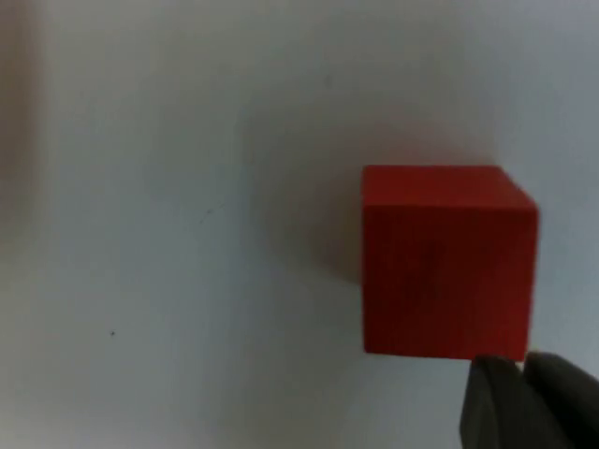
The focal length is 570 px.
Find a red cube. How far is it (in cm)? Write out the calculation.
Location: (450, 231)
Edge pixels: (362, 261), (534, 263)
Size in pixels = √((534 - 362)² + (263 - 261)²) = 172 px
Physical size ≈ 5.0 cm
Distance from the camera = focal length · physical size / size in pixels = 570 · 5.0 / 172 = 16.6 cm
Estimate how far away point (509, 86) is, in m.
0.203
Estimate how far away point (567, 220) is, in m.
0.213
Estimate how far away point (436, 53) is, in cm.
20.3
